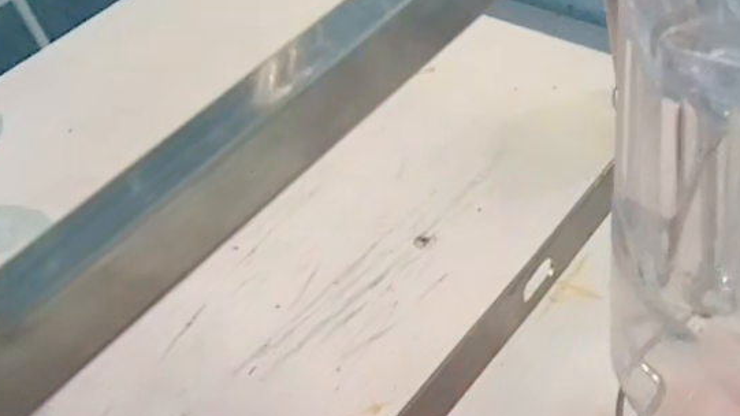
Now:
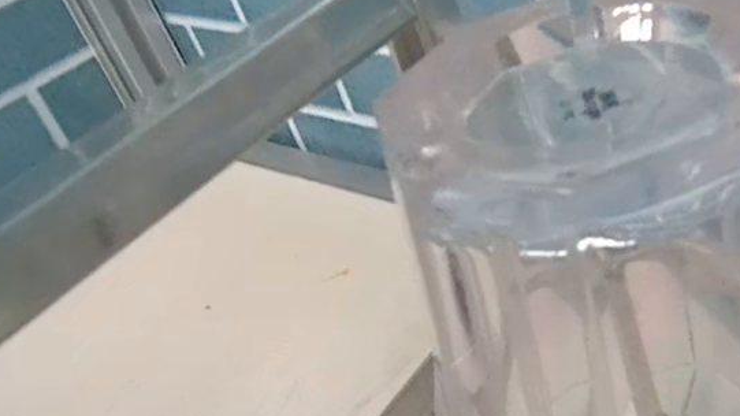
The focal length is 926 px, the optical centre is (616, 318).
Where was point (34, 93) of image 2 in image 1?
out of view
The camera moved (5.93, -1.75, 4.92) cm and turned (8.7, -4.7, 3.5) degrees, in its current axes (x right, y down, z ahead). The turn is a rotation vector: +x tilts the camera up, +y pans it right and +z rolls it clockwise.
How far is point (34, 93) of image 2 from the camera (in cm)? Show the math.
Same point in image 1: out of view, so can't triangulate
Depth by eye ≈ 51.0 cm
